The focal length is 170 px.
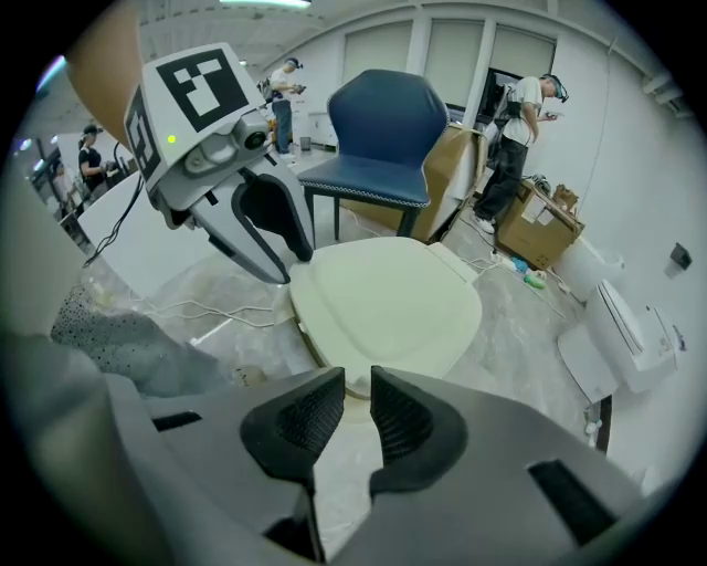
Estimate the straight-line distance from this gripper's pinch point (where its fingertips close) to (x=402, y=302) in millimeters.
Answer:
117

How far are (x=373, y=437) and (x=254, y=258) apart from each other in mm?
590

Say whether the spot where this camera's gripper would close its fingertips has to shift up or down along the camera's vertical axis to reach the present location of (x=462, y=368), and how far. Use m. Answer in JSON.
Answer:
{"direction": "down", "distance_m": 0.277}

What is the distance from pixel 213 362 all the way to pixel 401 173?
0.902 m

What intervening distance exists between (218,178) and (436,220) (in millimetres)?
969

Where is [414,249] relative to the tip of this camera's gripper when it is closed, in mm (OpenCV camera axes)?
(107, -116, 173)

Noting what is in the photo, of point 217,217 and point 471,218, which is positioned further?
point 471,218

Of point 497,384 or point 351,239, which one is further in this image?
point 351,239

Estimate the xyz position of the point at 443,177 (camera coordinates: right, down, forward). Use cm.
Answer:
(39.6, -49.8, 64.2)

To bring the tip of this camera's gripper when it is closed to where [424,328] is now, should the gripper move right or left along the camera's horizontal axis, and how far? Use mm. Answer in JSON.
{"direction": "right", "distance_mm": 84}

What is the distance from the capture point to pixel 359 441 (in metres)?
0.403

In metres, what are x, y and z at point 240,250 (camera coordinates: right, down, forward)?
(-0.091, -0.027, 0.114)

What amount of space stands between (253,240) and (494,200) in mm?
1811

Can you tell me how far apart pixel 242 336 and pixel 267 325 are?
11.4 centimetres

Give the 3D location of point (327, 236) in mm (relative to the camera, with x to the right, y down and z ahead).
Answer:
(-180, -298, 977)

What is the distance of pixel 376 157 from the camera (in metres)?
0.630

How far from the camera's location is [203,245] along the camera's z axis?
86.9 centimetres

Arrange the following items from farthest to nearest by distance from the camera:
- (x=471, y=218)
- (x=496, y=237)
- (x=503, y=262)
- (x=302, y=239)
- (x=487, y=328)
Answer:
(x=471, y=218) → (x=496, y=237) → (x=503, y=262) → (x=487, y=328) → (x=302, y=239)

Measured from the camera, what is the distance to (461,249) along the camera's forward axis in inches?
40.94

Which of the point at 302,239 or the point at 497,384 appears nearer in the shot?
the point at 302,239

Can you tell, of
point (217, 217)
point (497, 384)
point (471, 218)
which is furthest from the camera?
point (471, 218)

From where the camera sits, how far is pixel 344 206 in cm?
118.2

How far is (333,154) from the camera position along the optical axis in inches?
108.75

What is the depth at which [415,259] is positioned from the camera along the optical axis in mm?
260

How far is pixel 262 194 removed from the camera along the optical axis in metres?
0.143

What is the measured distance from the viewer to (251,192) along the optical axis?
139 millimetres

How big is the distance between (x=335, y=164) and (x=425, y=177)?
446 mm
